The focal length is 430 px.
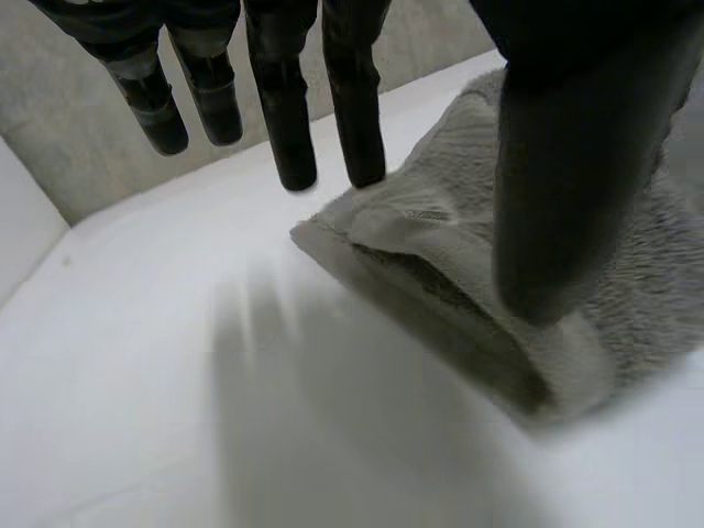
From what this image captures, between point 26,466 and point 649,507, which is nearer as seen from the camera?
point 649,507

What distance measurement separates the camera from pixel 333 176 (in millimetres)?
438

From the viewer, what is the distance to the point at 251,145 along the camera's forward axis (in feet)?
2.087

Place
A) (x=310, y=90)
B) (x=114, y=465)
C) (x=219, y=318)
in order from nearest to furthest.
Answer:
1. (x=114, y=465)
2. (x=219, y=318)
3. (x=310, y=90)

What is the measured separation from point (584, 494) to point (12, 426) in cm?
30.9

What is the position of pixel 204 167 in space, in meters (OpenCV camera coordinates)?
(-0.216, -0.145, 0.625)

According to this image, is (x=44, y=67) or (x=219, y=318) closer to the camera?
(x=219, y=318)

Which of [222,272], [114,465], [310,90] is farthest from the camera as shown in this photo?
[310,90]

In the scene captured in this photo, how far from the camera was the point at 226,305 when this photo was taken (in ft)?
0.986

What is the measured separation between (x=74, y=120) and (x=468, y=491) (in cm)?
64.6

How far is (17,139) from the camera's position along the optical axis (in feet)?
1.837

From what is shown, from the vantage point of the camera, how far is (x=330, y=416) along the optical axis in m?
0.194

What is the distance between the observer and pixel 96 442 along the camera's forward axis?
22.7 cm

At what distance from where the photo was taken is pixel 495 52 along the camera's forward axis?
645 millimetres

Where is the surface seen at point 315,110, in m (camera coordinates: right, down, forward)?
(-0.056, -0.233, 0.639)

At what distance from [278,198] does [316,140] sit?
0.161 meters

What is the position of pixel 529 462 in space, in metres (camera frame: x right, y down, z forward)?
(0.063, 0.069, 0.153)

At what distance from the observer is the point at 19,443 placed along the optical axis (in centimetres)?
24.6

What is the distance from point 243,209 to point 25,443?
0.265 m

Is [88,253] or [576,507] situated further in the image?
[88,253]

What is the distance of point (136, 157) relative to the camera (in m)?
0.607

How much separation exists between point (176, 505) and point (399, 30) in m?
0.640

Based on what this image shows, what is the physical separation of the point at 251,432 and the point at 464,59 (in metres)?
0.647
